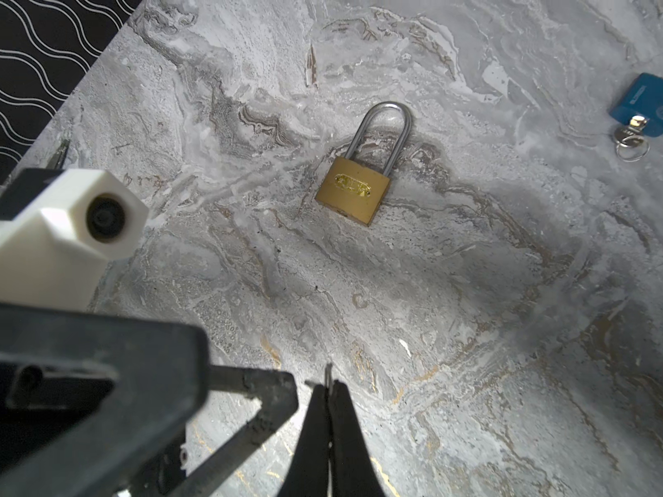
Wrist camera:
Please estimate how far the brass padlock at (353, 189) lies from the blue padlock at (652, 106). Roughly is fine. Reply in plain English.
~24 centimetres

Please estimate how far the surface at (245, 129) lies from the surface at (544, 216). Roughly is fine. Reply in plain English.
~30 centimetres

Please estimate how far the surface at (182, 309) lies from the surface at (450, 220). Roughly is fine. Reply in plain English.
~27 centimetres

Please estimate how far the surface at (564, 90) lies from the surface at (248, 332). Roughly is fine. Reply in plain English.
~35 centimetres

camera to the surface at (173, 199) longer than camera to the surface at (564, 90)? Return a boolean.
True

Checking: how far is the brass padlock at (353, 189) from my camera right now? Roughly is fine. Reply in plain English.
Roughly 25 centimetres.

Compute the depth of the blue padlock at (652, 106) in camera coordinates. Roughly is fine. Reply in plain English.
Maybe 22 centimetres.

